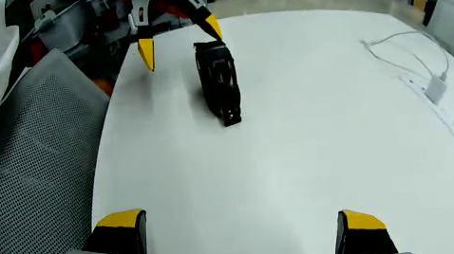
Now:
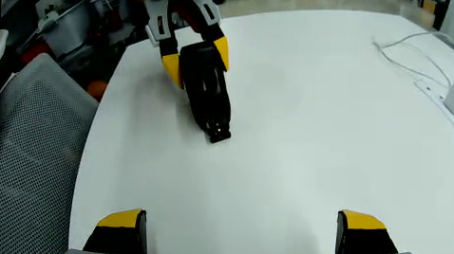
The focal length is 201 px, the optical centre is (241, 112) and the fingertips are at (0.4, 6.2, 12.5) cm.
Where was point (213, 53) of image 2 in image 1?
[223, 51]
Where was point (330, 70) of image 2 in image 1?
[321, 66]
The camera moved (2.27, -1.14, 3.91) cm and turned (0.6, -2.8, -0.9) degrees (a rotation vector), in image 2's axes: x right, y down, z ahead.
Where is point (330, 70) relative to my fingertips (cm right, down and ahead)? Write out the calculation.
Match in image 1: (321, 66)
Lens distortion: small
With the camera's turn undone = (321, 66) rotated by (-0.6, 2.8, 0.9) degrees = (333, 69)
Parallax in x = 333 - 330 = 3 px, too small to triangulate
Estimated depth: about 30.9 cm
Right of the camera: about 14.8 cm
Down from the camera: about -7.1 cm
From the fingertips = (right, down, depth) - fingertips = (14.8, -7.1, 30.9) - (0.4, 6.2, 12.5) = (14.4, -13.3, 18.4) cm
If I closed now, would that point be between the fingertips? no
